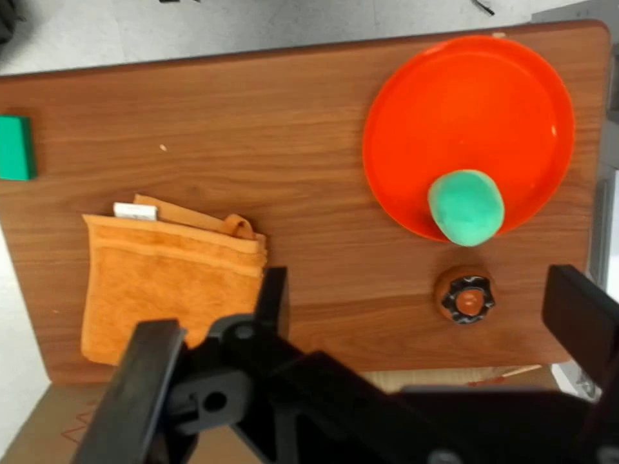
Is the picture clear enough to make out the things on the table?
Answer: Yes, the scene is evenly lit and the objects on the table are easy to make out, though the image is a little soft.
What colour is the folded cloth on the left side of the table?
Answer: Orange
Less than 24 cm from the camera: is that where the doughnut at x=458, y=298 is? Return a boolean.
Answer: False
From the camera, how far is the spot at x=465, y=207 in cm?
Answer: 40 cm.
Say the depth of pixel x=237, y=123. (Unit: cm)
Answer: 45 cm.
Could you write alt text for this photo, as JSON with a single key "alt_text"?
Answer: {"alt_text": "Overhead view of a wooden tabletop with a round plate, a folded towel, a small chocolate-topped doughnut-like item and a rounded object on the plate's edge, with dark gripper parts in the foreground."}
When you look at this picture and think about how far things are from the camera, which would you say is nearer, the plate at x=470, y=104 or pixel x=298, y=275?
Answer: The plate at x=470, y=104.
